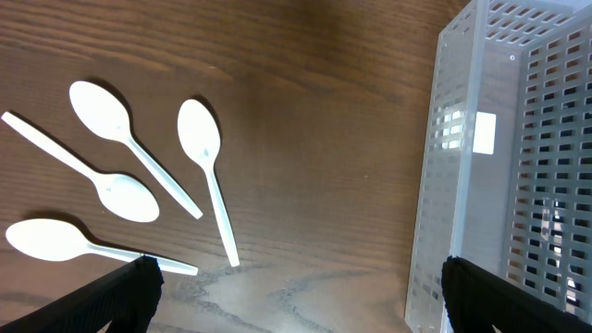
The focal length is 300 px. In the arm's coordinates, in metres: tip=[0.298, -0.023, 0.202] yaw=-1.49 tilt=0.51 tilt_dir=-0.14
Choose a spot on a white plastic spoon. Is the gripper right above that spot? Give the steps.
White plastic spoon: at (102, 112)
Going straight down, the gripper lands at: (271, 209)
Gap right in the picture ≈ -0.163 m
Gap up in the picture ≈ 0.093 m
Picture right, in the arm's axes = (cos(yaw), sin(yaw)) = (cos(-1.49), sin(-1.49)) = (0.081, -0.997)
Picture up, in the arm's axes = (-sin(yaw), cos(yaw)) = (0.997, 0.081)
Move = gap right × picture right + gap up × picture up = -0.163 × (0.081, -0.997) + 0.093 × (0.997, 0.081) = (0.080, 0.170) m
Goal = tip + move = (0.298, -0.023) + (0.080, 0.170) = (0.378, 0.147) m
Length of the move = √(0.080² + 0.170²) = 0.188 m
Lined up (within 0.02 m)? 0.188 ≥ 0.02, so no
